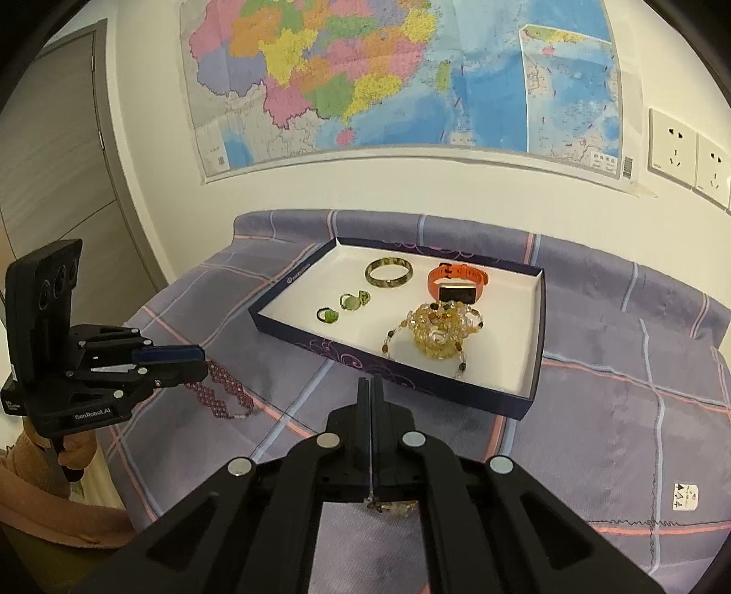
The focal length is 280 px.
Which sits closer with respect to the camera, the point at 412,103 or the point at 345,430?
the point at 345,430

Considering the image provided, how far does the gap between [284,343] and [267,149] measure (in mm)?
430

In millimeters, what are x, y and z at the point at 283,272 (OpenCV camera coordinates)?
(-129, -68, 416)

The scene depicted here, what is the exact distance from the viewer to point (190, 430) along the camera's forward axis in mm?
217

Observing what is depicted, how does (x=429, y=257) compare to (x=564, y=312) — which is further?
(x=429, y=257)

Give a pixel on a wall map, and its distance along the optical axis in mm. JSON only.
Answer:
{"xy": [389, 78], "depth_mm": 290}

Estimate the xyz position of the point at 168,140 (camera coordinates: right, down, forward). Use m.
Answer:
(-0.661, -0.587, 0.618)

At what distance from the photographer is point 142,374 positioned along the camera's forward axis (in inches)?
5.34

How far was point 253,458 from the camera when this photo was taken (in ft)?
0.64

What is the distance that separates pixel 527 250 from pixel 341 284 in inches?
10.33

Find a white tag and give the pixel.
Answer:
(683,494)

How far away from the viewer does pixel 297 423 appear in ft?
0.72

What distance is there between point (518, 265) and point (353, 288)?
0.21 m

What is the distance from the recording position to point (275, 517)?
48 millimetres

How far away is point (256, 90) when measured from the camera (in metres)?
0.39

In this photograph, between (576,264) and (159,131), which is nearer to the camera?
(576,264)

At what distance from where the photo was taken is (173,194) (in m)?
0.79

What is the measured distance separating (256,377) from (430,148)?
1.213 ft

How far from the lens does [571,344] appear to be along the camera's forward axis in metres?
0.23
